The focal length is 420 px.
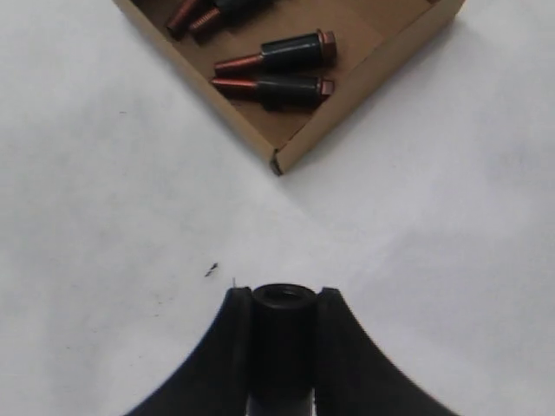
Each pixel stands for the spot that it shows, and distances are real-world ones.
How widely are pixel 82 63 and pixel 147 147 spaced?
7.5 centimetres

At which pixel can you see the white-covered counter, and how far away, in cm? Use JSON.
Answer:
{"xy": [104, 217], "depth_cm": 26.6}

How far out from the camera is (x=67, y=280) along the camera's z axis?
0.260 meters

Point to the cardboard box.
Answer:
(390, 30)

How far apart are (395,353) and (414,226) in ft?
0.242

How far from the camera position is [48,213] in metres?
0.269

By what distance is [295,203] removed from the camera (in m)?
0.261

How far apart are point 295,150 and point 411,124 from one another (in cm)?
8.0

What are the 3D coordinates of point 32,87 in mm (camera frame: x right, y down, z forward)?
(-166, -67, 284)

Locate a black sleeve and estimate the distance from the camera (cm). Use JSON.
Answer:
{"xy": [284, 347], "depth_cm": 9.8}

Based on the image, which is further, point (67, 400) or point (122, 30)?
point (122, 30)

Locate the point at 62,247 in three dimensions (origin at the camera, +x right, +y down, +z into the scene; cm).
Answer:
(-13.6, 3.6, 26.4)

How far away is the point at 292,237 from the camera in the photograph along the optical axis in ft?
0.846

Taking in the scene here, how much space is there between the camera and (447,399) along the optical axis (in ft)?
0.778

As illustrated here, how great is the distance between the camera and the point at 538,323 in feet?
0.794

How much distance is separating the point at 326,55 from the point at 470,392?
0.699 feet

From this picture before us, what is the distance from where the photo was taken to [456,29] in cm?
27.6

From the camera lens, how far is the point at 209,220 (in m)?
0.262
